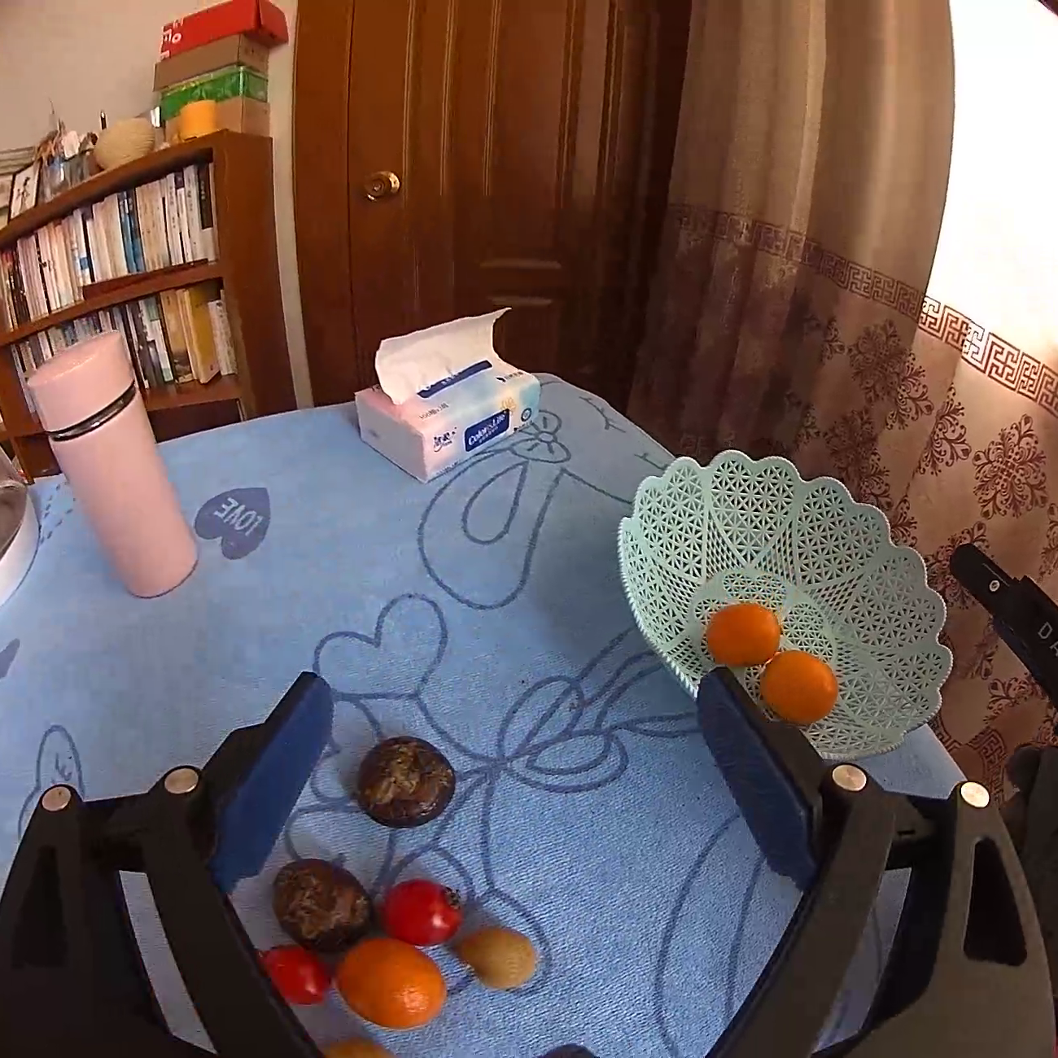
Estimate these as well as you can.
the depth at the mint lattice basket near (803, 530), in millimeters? Around 311 mm.
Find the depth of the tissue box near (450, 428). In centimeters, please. Roughly 35.8 cm from the viewpoint.
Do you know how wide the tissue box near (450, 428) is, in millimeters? Somewhere near 136 mm.
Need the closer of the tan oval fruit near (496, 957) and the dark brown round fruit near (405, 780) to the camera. The tan oval fruit.
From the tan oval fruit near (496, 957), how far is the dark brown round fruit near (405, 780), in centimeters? The distance is about 8.2 cm.
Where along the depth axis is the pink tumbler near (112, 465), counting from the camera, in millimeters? Roughly 209 mm.
